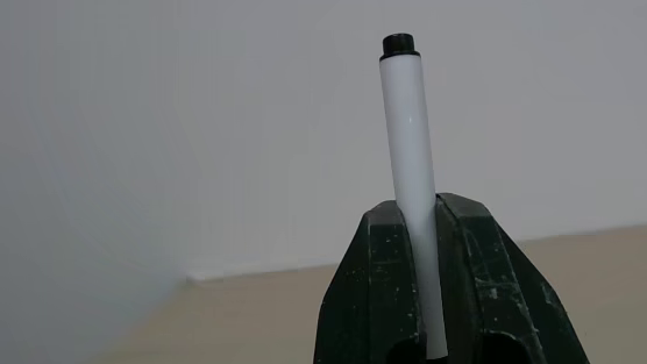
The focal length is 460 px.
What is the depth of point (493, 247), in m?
0.07
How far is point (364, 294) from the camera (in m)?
0.07
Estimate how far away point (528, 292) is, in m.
0.06
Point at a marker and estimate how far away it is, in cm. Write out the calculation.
Location: (402, 73)
Edge pixels: (397, 34), (433, 358)
Span in pixels = sqrt((433 - 397)**2 + (358 - 34)**2) = 326 px
Physical span ~ 6.4 cm
Depth = focal length * physical span / span in pixels = 460 * 6.4 / 326 = 9.0 cm
